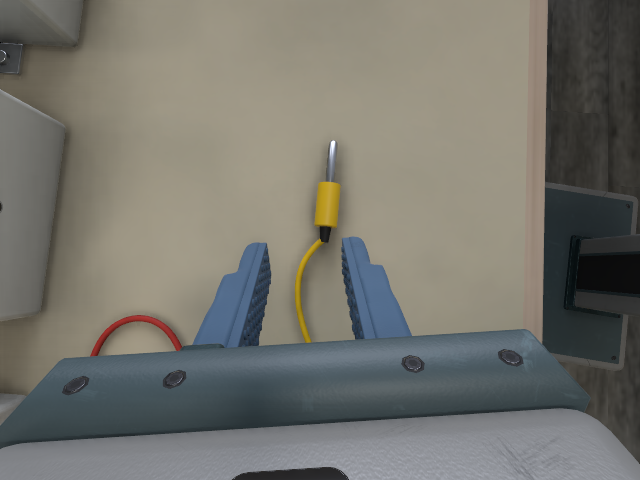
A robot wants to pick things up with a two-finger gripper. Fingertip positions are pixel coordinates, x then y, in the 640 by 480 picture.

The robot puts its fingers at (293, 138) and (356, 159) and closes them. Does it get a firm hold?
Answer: No

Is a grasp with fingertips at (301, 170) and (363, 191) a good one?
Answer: Yes

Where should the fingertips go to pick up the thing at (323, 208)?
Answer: [[291, 213], [356, 232]]

